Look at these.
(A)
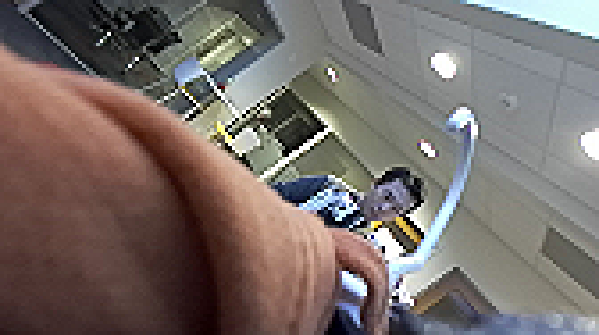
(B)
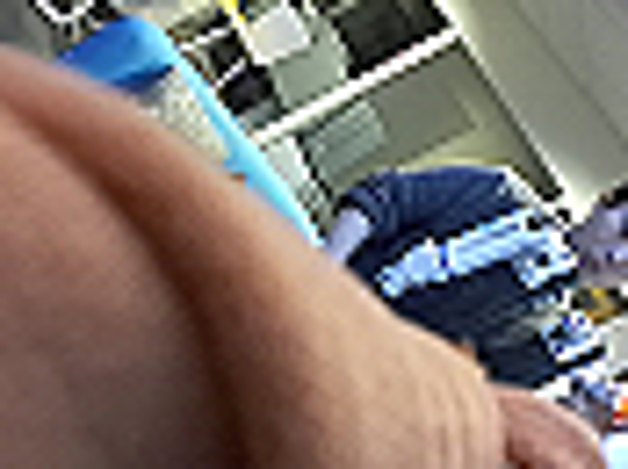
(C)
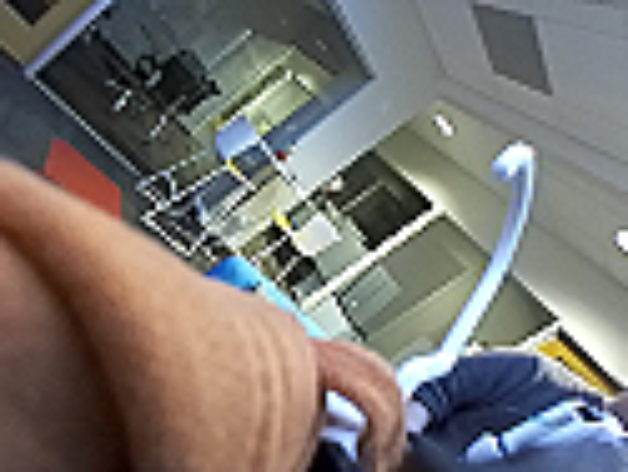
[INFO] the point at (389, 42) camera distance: 3.53m.
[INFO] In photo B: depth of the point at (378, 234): 1.17m.
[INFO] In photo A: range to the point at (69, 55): 3.19m.
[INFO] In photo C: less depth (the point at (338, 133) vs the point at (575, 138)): The point at (575, 138).
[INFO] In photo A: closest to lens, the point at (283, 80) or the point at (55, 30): The point at (55, 30).
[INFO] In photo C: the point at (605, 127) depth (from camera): 2.76m.
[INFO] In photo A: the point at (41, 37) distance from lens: 2.90m.
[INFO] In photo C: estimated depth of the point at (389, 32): 3.48m.
